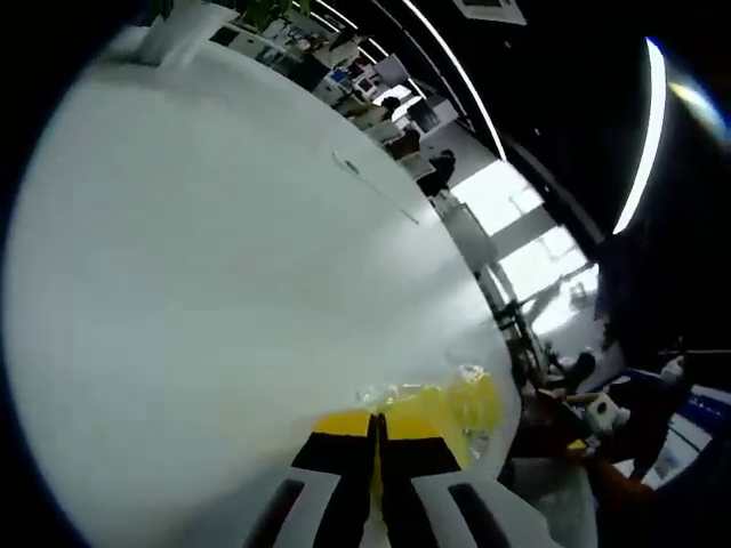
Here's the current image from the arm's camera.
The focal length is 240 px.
Depth-wise, point (537, 163) exceeds the squarish block @ (457, 409) by two hundred seventy-five centimetres.
The estimated depth of point (390, 339) from the camera is twenty-three centimetres.
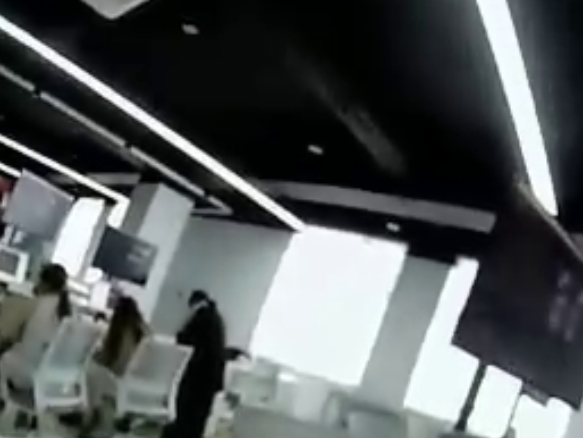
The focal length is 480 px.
Depth-wise, point (577, 182) exceeds point (502, 330) by one hundred ninety-eight centimetres.
The estimated depth of point (556, 237) from the camera is eighty-nine centimetres.
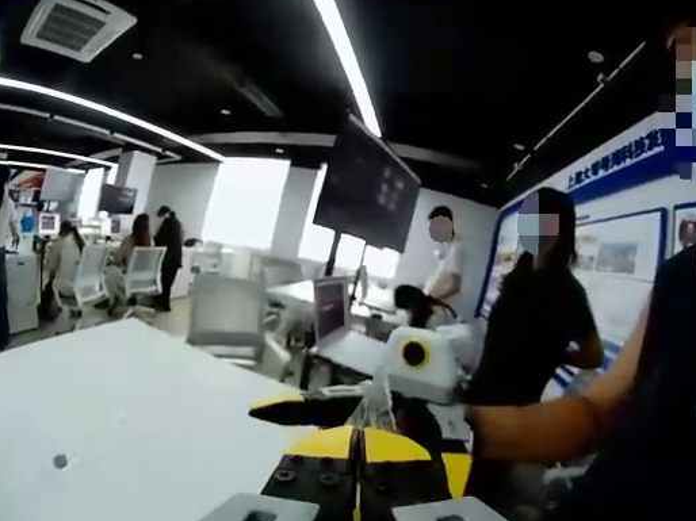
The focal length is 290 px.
Depth-wise, point (245, 159) exceeds point (278, 288) by two hundred forty-nine centimetres.
The estimated depth of point (174, 294) from the camera is three hundred forty-seven centimetres.
